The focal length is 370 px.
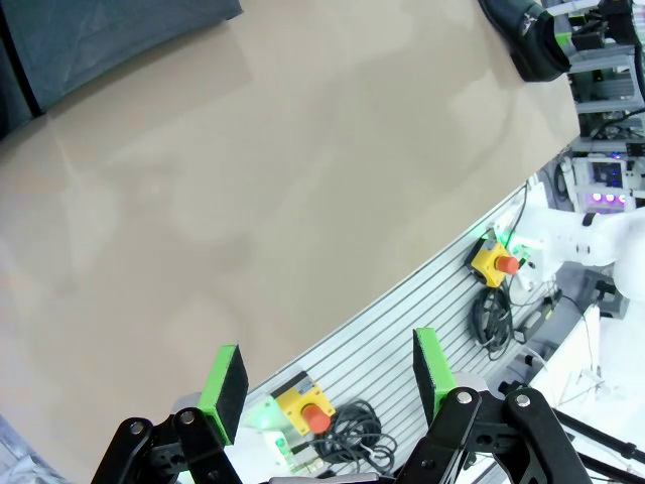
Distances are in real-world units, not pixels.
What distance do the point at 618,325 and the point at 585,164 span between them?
1.35 meters

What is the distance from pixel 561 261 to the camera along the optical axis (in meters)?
0.72

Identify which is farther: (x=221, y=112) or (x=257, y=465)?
(x=257, y=465)

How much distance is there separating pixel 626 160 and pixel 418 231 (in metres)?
2.37

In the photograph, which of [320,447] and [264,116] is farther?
[320,447]

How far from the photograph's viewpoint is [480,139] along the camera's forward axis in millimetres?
542

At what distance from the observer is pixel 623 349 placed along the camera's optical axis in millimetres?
2027

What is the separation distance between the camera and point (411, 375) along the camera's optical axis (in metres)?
0.74

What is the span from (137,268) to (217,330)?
0.12 m

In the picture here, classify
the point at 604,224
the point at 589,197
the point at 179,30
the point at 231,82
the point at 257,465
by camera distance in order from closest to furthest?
the point at 179,30
the point at 231,82
the point at 257,465
the point at 604,224
the point at 589,197

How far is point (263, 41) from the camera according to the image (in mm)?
372

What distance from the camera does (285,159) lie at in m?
0.41

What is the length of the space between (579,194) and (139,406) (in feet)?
9.65

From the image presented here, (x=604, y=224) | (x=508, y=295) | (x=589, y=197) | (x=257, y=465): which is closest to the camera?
(x=257, y=465)

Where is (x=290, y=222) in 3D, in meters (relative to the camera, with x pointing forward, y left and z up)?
(0.423, 0.039, 0.030)

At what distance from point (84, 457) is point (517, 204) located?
3.158 feet

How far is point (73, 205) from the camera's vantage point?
0.31 m

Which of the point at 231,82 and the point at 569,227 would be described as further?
the point at 569,227

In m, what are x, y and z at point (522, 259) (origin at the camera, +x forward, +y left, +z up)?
(0.773, -0.464, -0.026)

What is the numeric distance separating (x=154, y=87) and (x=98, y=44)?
0.296 feet

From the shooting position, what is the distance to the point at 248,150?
0.39 metres

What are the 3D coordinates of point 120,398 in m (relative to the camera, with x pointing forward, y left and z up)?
(0.358, 0.239, -0.176)

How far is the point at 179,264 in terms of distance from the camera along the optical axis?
37.4 cm
